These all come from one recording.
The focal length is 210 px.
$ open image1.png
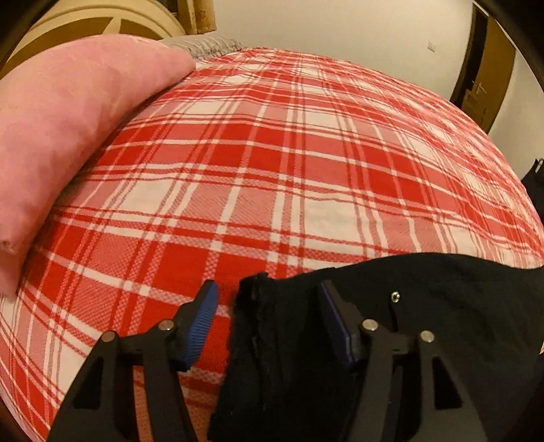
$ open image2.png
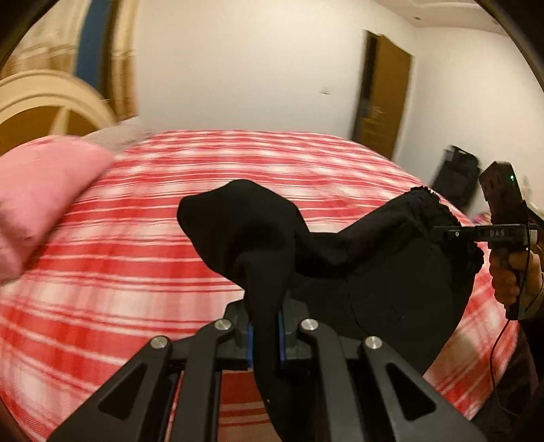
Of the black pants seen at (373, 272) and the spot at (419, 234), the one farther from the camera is the spot at (419, 234).
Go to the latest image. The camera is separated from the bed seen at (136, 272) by 26.2 cm.
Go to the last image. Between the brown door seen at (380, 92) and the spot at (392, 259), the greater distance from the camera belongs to the brown door seen at (380, 92).
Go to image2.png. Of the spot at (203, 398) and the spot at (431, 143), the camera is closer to the spot at (203, 398).
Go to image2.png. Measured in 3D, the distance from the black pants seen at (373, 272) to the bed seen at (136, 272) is 30.5 cm.
